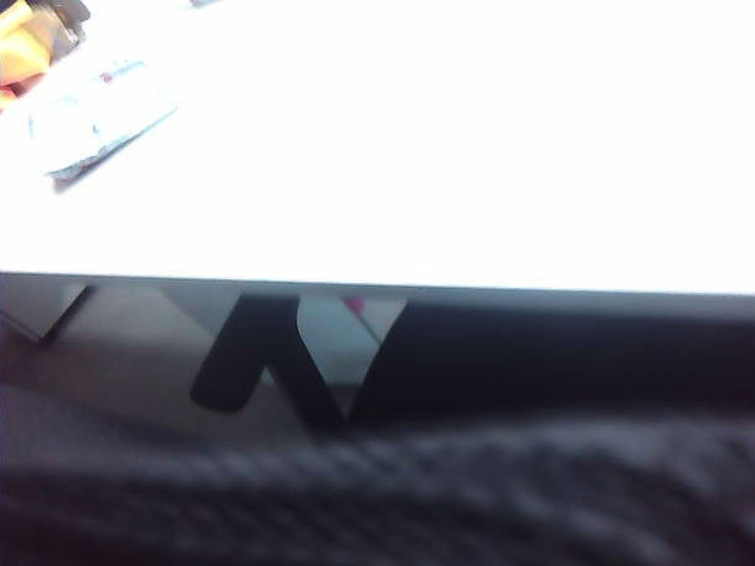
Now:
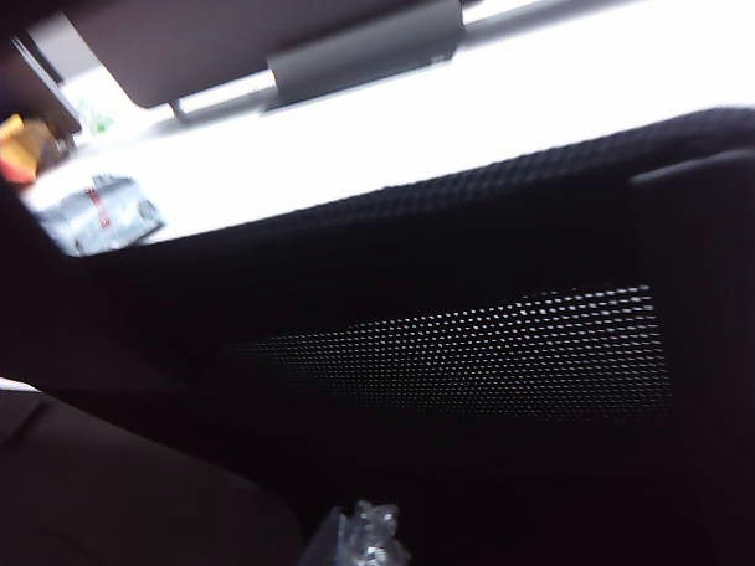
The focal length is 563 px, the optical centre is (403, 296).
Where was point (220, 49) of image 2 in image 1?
out of view
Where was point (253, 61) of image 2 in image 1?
out of view
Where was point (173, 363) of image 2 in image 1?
moved
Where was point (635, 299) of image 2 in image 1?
moved
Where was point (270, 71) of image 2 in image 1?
out of view
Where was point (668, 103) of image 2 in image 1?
out of view
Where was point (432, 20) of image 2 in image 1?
out of view
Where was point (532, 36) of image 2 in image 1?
out of view
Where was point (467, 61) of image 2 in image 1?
out of view
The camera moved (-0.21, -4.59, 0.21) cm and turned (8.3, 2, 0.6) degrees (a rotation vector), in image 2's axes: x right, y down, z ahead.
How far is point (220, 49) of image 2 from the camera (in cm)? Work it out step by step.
Match in image 1: out of view, so can't triangulate
Estimated depth: about 103.4 cm
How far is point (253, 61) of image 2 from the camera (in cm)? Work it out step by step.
Match in image 1: out of view, so can't triangulate
Estimated depth: about 103.4 cm
